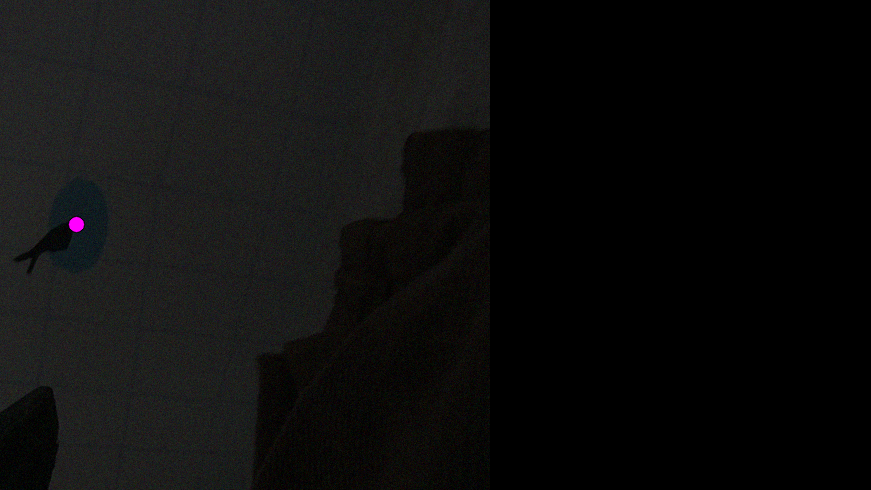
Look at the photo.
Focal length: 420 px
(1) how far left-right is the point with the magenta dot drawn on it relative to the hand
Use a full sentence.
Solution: To line the gripper up with the point with the magenta dot drawn on it, it needs to move 12 cm to the left.
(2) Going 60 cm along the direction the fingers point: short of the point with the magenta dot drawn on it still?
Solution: No
